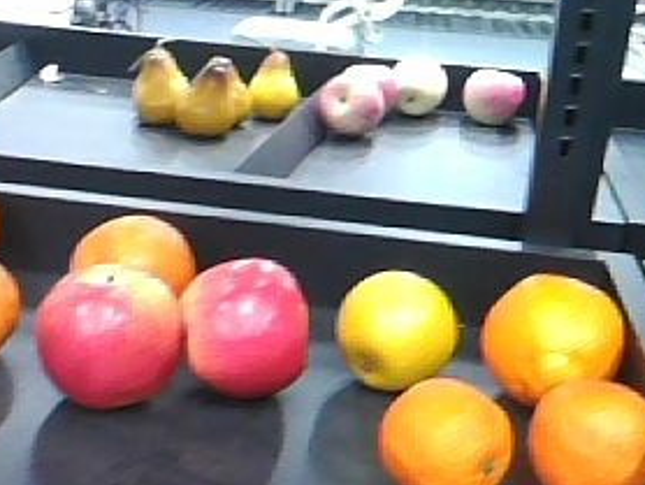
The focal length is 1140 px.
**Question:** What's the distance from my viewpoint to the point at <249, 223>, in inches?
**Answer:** 37.2

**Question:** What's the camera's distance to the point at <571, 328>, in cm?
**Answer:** 77.7

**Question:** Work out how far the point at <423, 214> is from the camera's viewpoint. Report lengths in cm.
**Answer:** 103.2

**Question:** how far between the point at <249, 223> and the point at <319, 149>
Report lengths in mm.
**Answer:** 529

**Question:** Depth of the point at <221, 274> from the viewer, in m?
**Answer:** 0.756

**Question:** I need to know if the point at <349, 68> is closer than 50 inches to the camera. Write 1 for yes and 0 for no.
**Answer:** 0

